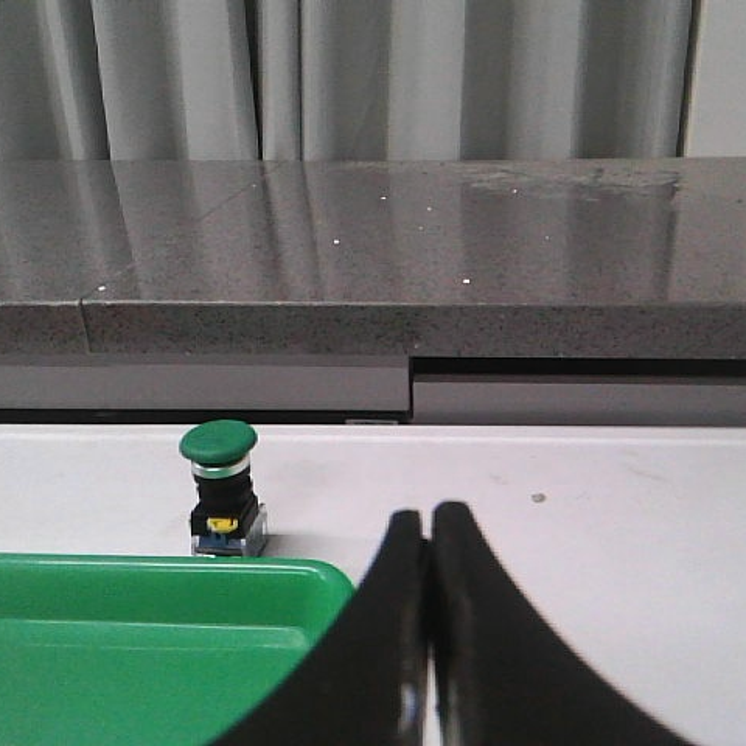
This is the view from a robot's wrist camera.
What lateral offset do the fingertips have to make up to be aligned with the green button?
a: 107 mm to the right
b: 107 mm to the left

b

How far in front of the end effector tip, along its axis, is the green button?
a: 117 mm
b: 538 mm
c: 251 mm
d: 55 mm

c

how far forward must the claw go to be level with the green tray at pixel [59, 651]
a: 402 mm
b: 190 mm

b

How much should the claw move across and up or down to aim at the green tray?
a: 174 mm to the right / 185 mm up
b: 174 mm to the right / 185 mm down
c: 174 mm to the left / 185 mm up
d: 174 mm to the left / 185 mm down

d

